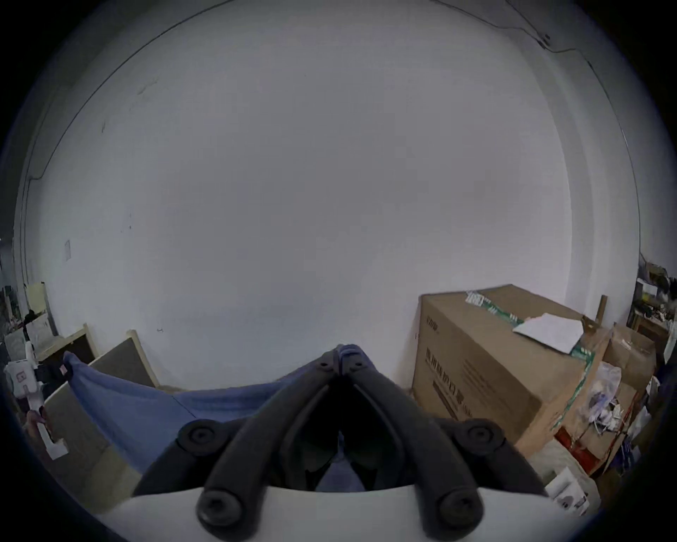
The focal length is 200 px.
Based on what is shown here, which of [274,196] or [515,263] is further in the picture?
[515,263]

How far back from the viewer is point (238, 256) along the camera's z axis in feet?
2.231

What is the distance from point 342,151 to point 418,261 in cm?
50.1

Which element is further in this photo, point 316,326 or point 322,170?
point 316,326

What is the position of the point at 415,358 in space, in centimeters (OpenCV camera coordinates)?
(36.4, 41.2, 84.5)

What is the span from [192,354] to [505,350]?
1.184 metres

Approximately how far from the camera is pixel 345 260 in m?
0.719

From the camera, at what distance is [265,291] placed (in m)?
0.717

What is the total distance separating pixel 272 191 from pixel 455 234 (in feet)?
2.408

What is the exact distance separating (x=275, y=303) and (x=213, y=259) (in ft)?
0.976

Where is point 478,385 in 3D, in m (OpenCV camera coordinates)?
(0.328, 0.266, 0.344)

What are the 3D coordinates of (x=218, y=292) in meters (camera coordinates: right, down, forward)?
(-0.475, 0.083, 0.700)

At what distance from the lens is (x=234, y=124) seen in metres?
0.564

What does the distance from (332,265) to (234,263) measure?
0.370 m

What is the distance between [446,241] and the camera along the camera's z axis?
737 mm

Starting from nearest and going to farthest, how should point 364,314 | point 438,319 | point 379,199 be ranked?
point 438,319
point 379,199
point 364,314

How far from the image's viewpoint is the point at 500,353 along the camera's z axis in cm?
33.1

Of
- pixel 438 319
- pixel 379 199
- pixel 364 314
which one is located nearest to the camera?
pixel 438 319

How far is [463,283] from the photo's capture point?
0.787 meters

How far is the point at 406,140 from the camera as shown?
0.635m

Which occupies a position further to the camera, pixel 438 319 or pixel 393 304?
pixel 393 304

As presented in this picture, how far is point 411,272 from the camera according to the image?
0.752m

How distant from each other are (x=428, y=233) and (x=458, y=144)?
434 mm
